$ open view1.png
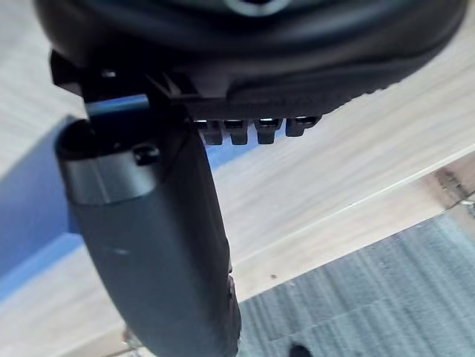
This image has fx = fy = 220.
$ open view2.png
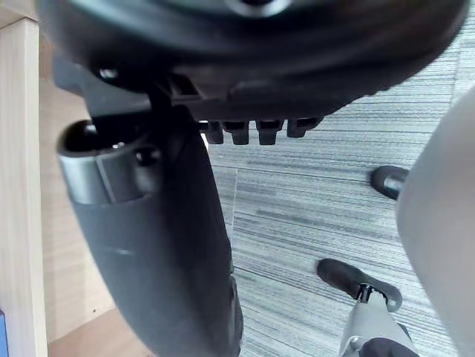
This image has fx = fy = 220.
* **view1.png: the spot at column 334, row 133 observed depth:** 19.0 cm
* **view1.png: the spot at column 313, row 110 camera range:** 7.3 cm
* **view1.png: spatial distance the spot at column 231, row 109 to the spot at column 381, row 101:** 16.9 cm
